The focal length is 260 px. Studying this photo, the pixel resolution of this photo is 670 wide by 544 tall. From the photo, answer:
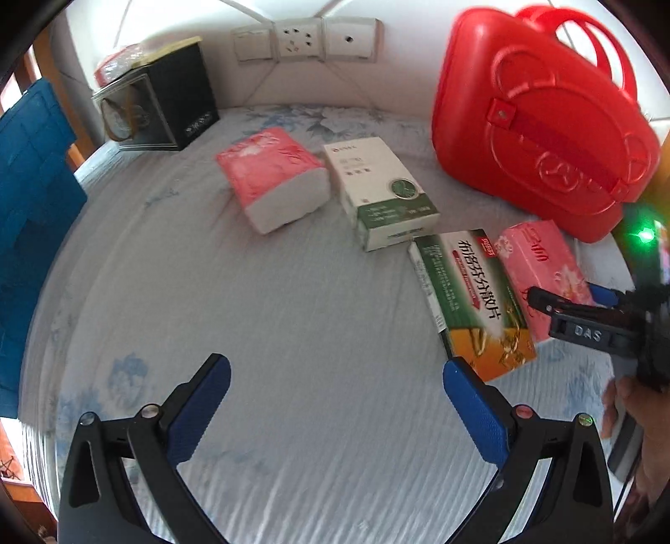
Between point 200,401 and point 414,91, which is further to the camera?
point 414,91

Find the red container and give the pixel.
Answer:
(540,125)

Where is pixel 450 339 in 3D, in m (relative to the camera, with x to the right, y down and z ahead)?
(0.091, 0.043, 0.185)

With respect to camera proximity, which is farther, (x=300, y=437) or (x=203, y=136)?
(x=203, y=136)

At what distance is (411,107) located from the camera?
0.352 meters

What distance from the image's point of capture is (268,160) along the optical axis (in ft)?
0.726

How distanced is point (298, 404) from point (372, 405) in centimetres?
5.7

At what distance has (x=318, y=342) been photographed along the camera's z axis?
0.205 meters

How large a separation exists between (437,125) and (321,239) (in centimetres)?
19.8

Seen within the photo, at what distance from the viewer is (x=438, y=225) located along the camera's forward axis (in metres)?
0.255

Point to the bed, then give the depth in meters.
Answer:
(292, 327), 0.211 meters

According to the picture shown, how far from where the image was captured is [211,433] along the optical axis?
17.0 centimetres

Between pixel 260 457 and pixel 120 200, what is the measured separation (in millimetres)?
420

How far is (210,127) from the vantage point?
0.373 meters

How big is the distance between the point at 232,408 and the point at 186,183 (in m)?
0.294

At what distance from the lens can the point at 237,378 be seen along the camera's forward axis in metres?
0.192

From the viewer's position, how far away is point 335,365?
0.645 feet

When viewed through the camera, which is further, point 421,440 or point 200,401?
point 421,440

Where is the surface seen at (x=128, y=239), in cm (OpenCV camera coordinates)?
(-27.2, -5.9, 25.9)
